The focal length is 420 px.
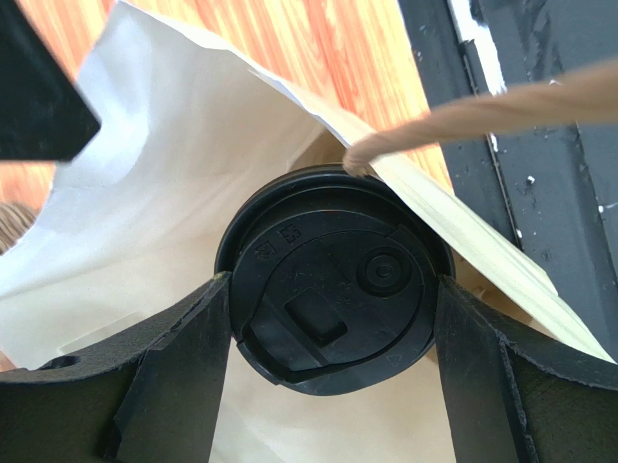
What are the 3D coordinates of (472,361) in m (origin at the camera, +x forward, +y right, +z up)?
(0.104, 0.042, -0.033)

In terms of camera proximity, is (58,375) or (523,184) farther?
(523,184)

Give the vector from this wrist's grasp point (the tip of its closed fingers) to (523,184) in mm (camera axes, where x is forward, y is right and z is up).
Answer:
(173, 162, 58)

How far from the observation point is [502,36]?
1.012 feet

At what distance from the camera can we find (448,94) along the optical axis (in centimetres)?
33.3

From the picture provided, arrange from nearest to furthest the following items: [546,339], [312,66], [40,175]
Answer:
[546,339] < [312,66] < [40,175]

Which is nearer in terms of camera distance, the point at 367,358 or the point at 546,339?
the point at 546,339

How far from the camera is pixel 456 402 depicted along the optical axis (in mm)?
116

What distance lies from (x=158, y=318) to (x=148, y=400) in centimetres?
2.6

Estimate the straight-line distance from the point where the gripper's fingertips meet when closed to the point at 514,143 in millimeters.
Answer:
246

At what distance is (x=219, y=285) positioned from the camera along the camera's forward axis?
131 millimetres

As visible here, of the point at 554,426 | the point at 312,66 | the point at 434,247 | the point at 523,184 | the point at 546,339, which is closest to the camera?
the point at 554,426

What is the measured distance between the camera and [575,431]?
5.8 centimetres

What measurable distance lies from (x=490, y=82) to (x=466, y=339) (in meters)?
0.273

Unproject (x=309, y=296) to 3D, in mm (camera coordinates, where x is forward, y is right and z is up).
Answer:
(139, 1, -22)

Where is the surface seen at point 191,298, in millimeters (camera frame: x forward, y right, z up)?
(121, -33, -19)

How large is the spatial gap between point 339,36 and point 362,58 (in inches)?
1.06

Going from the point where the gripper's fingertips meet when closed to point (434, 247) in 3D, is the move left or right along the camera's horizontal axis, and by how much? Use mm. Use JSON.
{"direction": "right", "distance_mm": 33}

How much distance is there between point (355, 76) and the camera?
0.352 metres

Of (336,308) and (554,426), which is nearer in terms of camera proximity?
(554,426)

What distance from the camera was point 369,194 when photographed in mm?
138

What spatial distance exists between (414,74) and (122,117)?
266mm

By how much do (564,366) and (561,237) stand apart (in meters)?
0.294

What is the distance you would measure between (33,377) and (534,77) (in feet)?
1.148

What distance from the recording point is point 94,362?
0.076m

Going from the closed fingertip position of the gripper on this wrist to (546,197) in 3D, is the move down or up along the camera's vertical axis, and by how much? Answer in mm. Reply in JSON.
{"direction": "up", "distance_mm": 47}

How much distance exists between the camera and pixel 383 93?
13.66 inches
